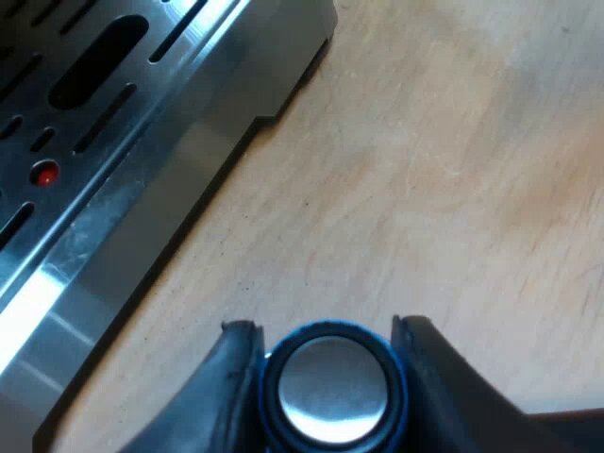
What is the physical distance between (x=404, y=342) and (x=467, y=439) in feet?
0.104

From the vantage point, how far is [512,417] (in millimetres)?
79

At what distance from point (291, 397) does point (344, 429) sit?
0.033 feet

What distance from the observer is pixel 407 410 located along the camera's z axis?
9.6 centimetres

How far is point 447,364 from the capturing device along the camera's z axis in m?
0.095

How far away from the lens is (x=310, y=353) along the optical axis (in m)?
0.098

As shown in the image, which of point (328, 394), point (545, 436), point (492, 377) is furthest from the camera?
point (492, 377)

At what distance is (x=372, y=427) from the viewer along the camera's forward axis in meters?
0.093

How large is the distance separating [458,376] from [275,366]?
3.0 cm

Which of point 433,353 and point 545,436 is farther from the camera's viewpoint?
point 433,353

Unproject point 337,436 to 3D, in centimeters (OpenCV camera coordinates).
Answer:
(0.4, 3.2, 9.3)

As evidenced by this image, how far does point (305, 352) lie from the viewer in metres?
0.098

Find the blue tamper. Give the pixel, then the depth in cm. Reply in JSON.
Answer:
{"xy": [332, 392], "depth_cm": 9.5}

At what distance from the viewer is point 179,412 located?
8.3cm

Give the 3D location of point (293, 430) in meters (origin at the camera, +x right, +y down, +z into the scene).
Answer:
(-0.003, 0.031, 0.094)

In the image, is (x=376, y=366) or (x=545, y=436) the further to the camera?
(x=376, y=366)

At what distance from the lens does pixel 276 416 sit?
0.094m
